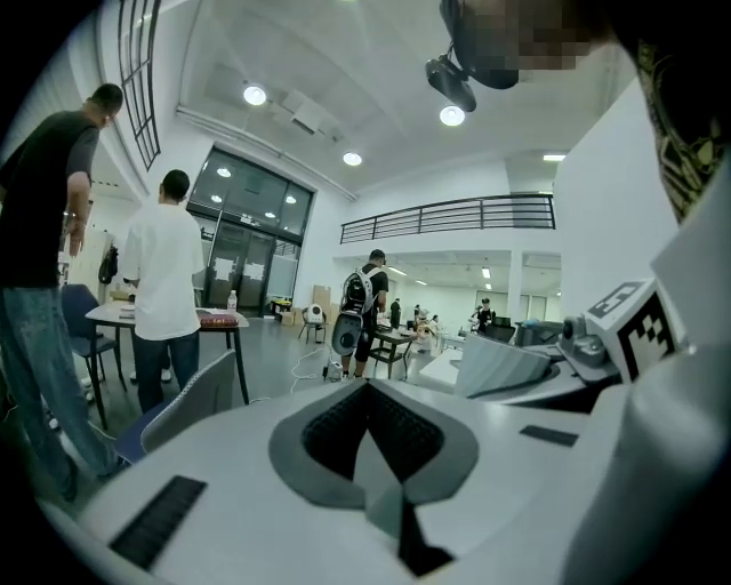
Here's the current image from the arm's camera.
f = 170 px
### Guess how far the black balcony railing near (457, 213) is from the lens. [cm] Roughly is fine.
358 centimetres.

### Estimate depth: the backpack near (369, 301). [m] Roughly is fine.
1.86 metres.

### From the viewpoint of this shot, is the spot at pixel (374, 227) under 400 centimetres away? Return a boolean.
False

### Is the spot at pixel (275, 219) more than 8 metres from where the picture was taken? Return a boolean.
False

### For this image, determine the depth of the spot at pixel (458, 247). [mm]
3376 millimetres.

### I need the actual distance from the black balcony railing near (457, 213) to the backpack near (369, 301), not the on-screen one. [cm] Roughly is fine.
337 centimetres.

